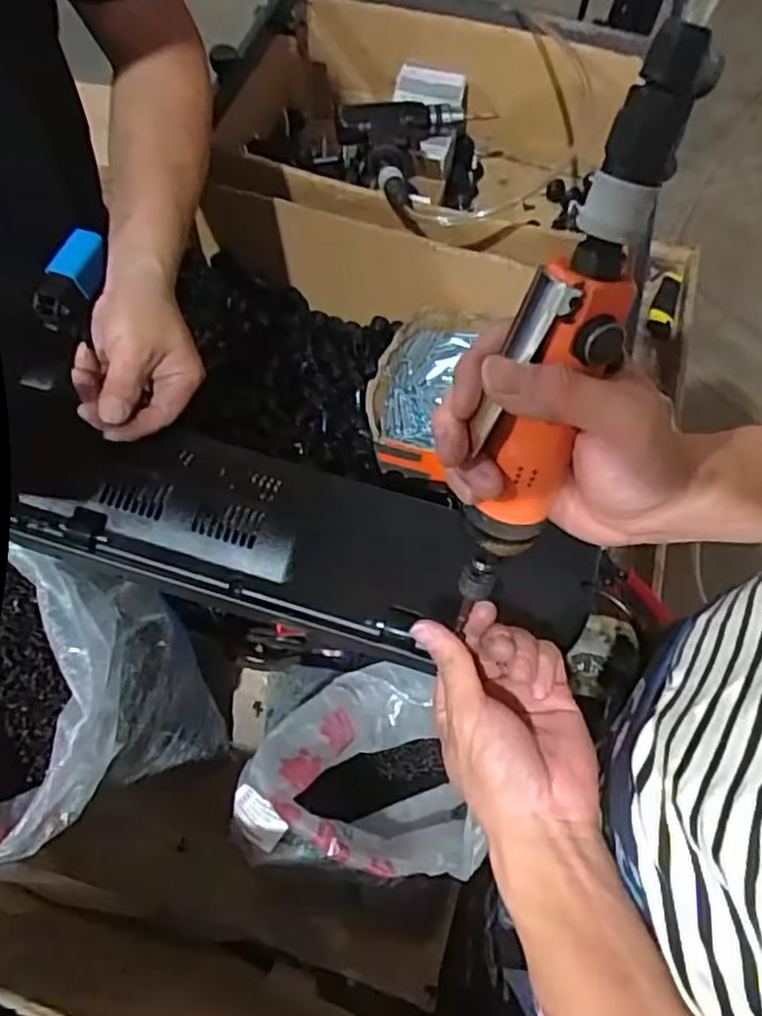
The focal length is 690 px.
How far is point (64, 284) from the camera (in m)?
0.568
